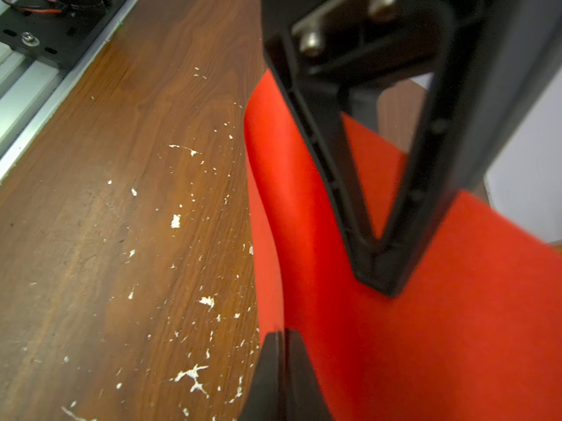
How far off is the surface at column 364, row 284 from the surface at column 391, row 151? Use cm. It comes to 3.9 centimetres.
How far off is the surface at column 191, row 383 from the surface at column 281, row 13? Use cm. It comes to 25.5 centimetres.
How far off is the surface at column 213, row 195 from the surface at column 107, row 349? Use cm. It comes to 16.9 centimetres.
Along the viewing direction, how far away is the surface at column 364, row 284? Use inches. Roughly 3.1 inches from the viewpoint.
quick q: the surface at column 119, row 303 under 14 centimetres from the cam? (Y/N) N
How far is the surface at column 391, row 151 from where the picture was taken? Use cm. About 6.7 centimetres from the camera.
